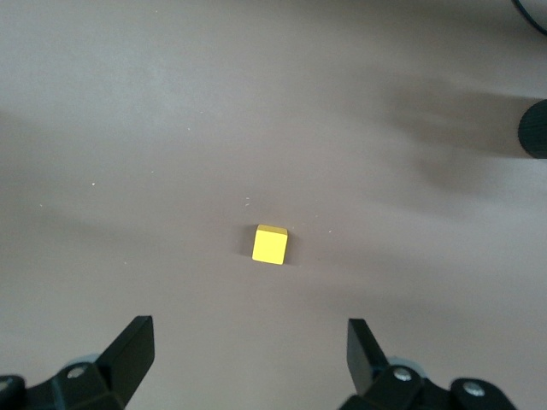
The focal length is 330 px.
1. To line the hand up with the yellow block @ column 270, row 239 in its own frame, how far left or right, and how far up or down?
right: 0.2 inches, then down: 1.3 inches
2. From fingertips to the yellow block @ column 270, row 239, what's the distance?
14.0 inches
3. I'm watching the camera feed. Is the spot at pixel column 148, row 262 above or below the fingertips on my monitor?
above
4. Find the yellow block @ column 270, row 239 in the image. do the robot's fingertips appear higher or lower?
lower
